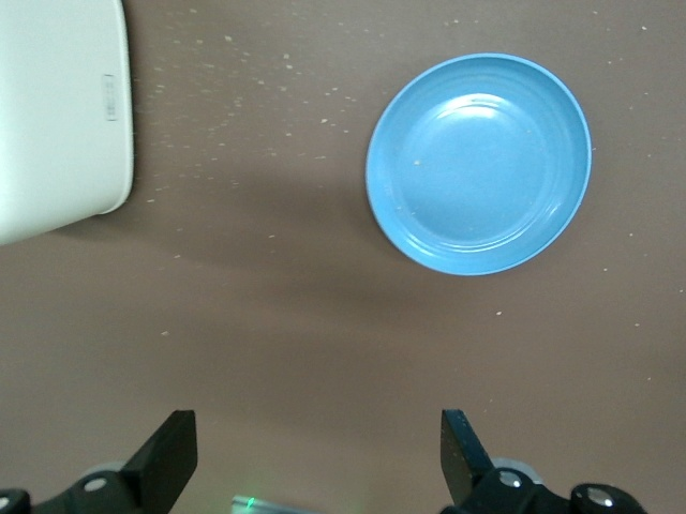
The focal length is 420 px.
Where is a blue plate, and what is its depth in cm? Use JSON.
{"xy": [479, 155], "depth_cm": 38.6}
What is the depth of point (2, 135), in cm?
26.1
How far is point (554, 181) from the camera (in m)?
0.382
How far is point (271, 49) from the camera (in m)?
0.372
